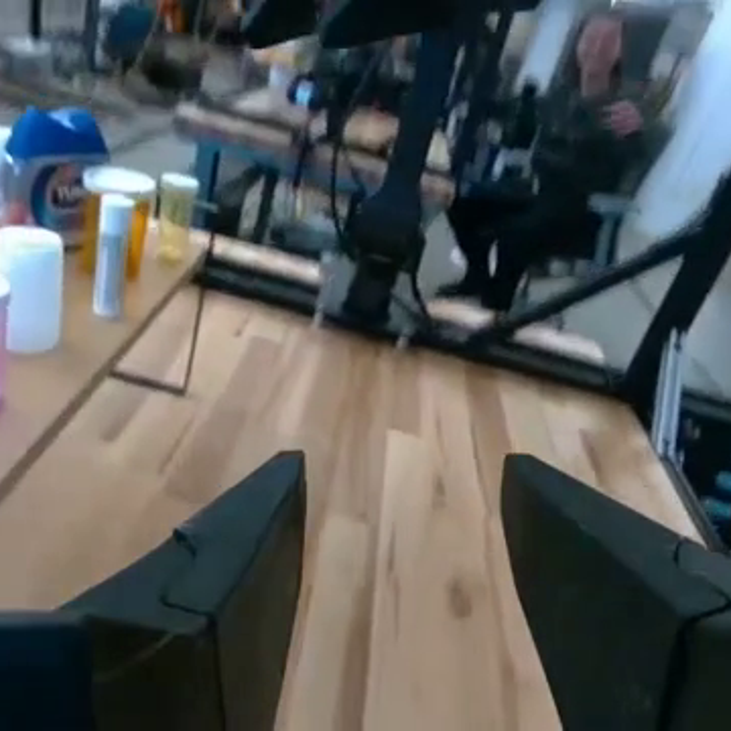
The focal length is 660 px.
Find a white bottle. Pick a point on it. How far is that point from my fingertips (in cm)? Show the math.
Where the fingertips would meet: at (416, 486), depth ≈ 11.0 cm
White bottle: at (29, 246), depth ≈ 32.5 cm
Forward = object depth − fingertip depth = 32.5 − 11.0 = 21.5 cm
Right of the fingertips ≈ -17.2 cm
Down from the fingertips ≈ -8.1 cm
Straight-line distance = √(forward² + right² + down²) = √(21.5² + (-17.2)² + (-8.1)²) = 28.7 cm
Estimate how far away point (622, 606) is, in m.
0.07
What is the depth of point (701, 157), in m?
3.55
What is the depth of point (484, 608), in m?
0.47
